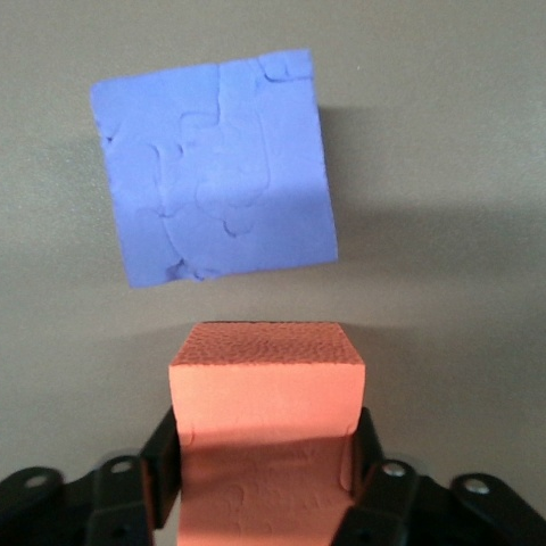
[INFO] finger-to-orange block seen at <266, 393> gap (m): 0.044
